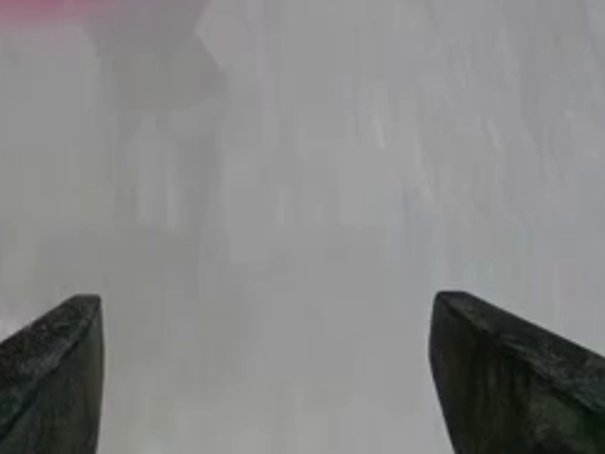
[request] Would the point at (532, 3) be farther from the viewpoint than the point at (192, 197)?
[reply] yes
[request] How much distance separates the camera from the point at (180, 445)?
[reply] Roughly 25.6 cm.
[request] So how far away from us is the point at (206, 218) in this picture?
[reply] About 30.6 cm from the camera.
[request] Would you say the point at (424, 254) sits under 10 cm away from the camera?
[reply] no
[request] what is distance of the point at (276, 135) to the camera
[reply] I'd estimate 32.8 cm.
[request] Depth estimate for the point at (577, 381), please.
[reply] Roughly 8.0 cm from the viewpoint.
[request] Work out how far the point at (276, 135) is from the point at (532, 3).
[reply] Straight line: 13.5 cm.
